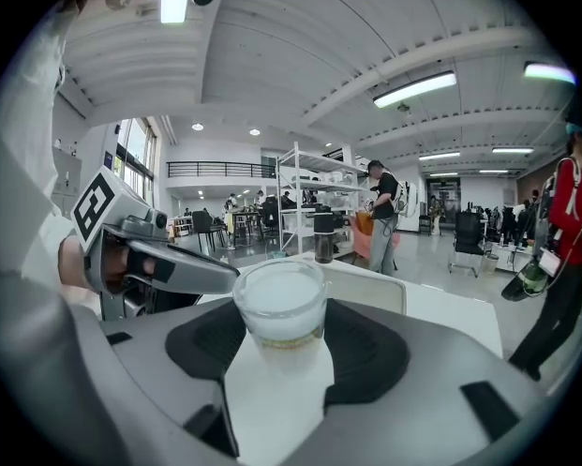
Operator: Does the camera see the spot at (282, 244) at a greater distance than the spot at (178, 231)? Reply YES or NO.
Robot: NO
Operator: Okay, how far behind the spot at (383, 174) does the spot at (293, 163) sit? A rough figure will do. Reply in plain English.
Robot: About 0.9 m further away.
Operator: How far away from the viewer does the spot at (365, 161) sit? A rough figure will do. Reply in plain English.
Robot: The spot at (365, 161) sits about 4.5 m away.
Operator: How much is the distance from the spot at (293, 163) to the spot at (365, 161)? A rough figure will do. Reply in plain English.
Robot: Estimated: 3.6 m.
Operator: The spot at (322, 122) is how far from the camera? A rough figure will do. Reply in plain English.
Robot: Estimated at 2.6 m.
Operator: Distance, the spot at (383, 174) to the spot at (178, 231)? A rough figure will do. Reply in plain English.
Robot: I'd say 6.8 m.
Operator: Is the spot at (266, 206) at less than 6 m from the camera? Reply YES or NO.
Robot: YES
